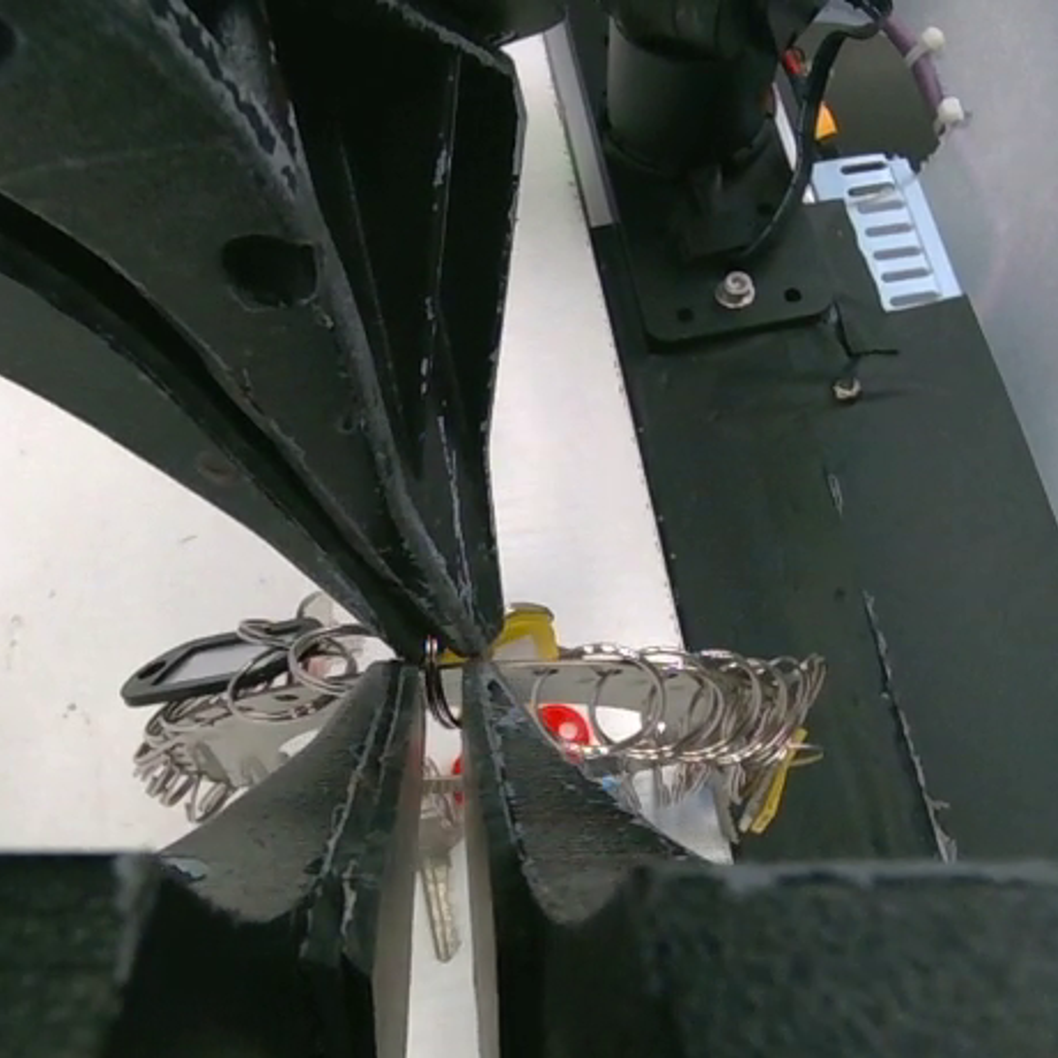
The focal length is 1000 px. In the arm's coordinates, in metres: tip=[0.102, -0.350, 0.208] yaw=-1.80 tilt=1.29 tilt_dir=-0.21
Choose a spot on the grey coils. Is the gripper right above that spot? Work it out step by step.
Grey coils: pixel (693, 704)
Spot straight below the gripper: (439, 685)
Offset right in the picture ≈ 0.042 m
Offset up in the picture ≈ 0.005 m
Picture right, in the arm's axes = (cos(yaw), sin(yaw)) = (cos(-1.80), sin(-1.80)) = (-0.227, -0.974)
Picture up, in the arm's axes = (-sin(yaw), cos(yaw)) = (0.974, -0.227)
Move = offset right × picture right + offset up × picture up = 0.042 × (-0.227, -0.974) + 0.005 × (0.974, -0.227) = (-0.005, -0.042) m
Goal = tip + move = (0.102, -0.350) + (-0.005, -0.042) = (0.097, -0.392) m
Length of the move = √((-0.005)² + (-0.042)²) = 0.042 m
Lined up (within 0.02 m)? 0.042 ≥ 0.02, so no
